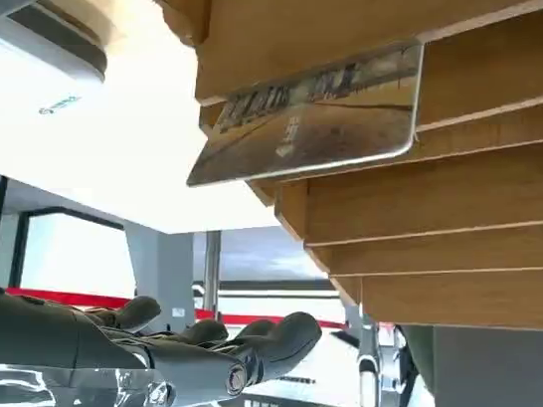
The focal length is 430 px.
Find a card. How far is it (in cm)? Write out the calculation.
Location: (312, 115)
Edge pixels: (211, 135), (419, 96)
Span in pixels = sqrt((419 - 211)**2 + (135 - 96)**2) = 212 px
Physical span ~ 5.3 cm
Depth = focal length * physical span / span in pixels = 430 * 5.3 / 212 = 10.8 cm
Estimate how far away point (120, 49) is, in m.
0.237
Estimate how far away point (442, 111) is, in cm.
11.3
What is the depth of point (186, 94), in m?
0.278
